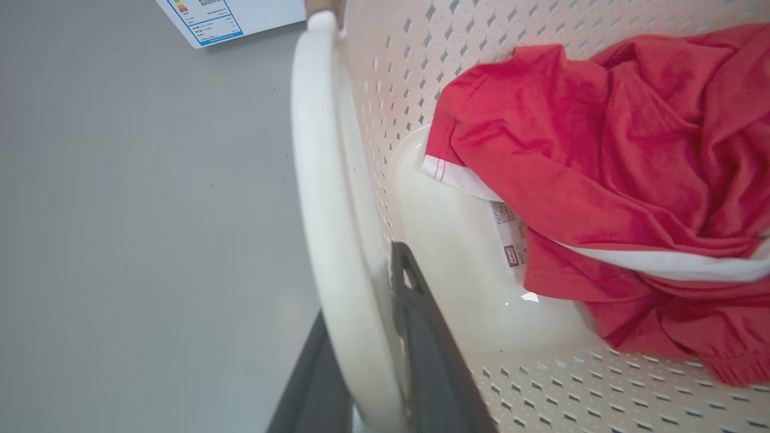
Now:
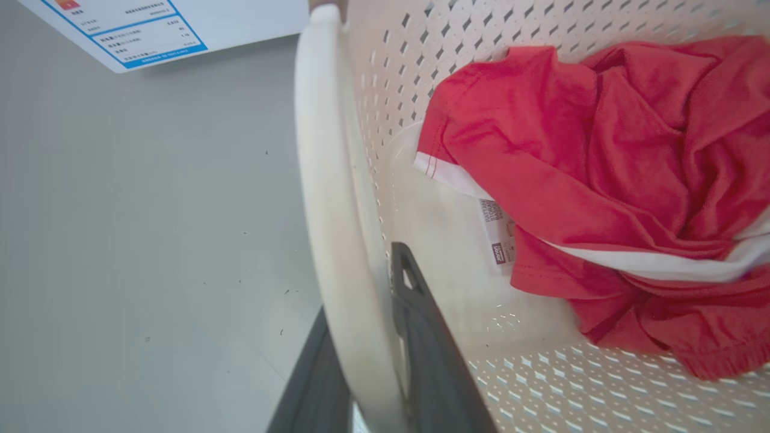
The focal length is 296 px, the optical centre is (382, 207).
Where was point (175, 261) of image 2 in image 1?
[229, 151]
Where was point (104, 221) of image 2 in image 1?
[188, 135]
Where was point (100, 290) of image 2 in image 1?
[186, 170]
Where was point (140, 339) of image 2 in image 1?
[211, 192]
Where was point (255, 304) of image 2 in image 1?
[274, 167]
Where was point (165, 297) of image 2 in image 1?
[224, 169]
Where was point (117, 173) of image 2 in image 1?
[193, 111]
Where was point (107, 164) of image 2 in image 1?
[187, 107]
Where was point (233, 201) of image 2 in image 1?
[259, 117]
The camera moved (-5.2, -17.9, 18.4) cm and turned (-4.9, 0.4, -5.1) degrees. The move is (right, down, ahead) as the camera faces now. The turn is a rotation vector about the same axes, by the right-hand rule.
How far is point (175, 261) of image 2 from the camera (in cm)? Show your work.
In image 1: (229, 151)
Lens distortion: small
With the camera's turn undone = (229, 151) rotated by (4.9, -0.4, 5.1) degrees = (230, 110)
Shift in y = 110 - 261 = -151 px
Pixels from centre = 110 - 207 = -97 px
Depth = (focal length × move down - pixels from centre × move ahead) / shift = (296 × (-17.9) - (-97) × 18.4) / (-151) = (-5298.4 - (-1784.8)) / (-151) = -3513.6 / (-151) = 23.3 cm
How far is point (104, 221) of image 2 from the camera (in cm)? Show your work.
In image 1: (188, 135)
Lens distortion: too large to triangulate
Depth by eye ≈ 23.4 cm
